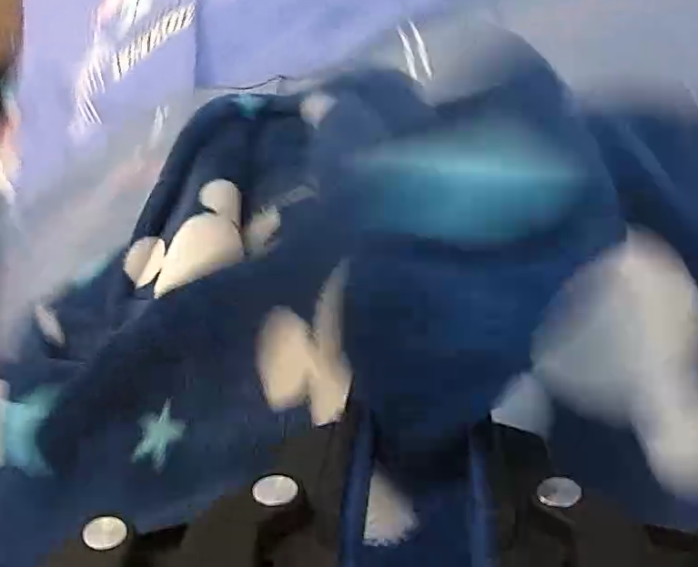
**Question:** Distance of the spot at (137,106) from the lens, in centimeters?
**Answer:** approximately 64.7 centimeters

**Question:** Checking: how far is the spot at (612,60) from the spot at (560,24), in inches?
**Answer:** approximately 3.3 inches

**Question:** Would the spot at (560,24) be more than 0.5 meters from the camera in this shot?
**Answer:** no

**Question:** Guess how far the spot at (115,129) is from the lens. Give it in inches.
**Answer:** approximately 25.8 inches

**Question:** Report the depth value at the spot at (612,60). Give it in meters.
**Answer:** approximately 0.335 meters

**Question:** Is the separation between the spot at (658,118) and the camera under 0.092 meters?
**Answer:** no

